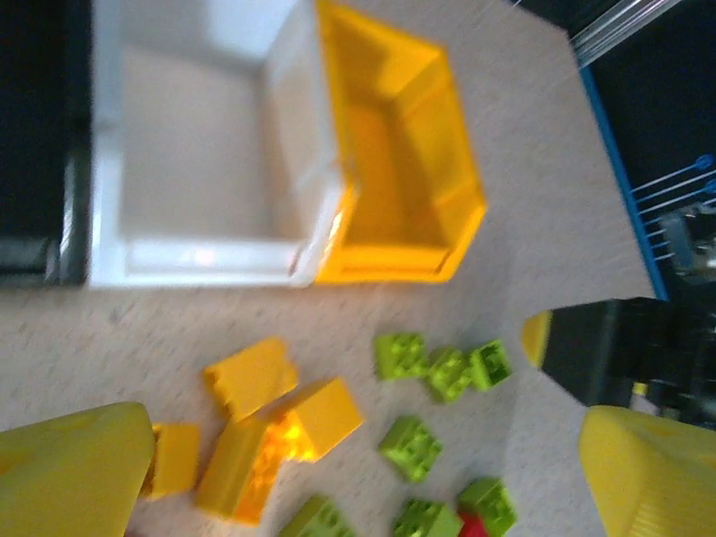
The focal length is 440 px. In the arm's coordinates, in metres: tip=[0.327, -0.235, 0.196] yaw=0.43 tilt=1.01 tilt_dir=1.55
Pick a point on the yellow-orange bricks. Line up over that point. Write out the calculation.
Yellow-orange bricks: pixel (280, 425)
Going straight down, the gripper lands at: (184, 438)
Error right in the picture ≈ 0.051 m
Error up in the picture ≈ 0.008 m
Picture right, in the arm's axes = (cos(yaw), sin(yaw)) = (cos(0.43), sin(0.43)) = (0.909, 0.417)
Picture up, in the arm's axes = (-sin(yaw), cos(yaw)) = (-0.417, 0.909)
Move = error right * picture right + error up * picture up = 0.051 * (0.909, 0.417) + 0.008 * (-0.417, 0.909) = (0.043, 0.029) m
Goal = tip + move = (0.327, -0.235) + (0.043, 0.029) = (0.370, -0.206) m
Length of the move = sqrt(0.043^2 + 0.029^2) = 0.052 m
Lined up before moving (within 0.02 m)? 0.052 >= 0.02, so no
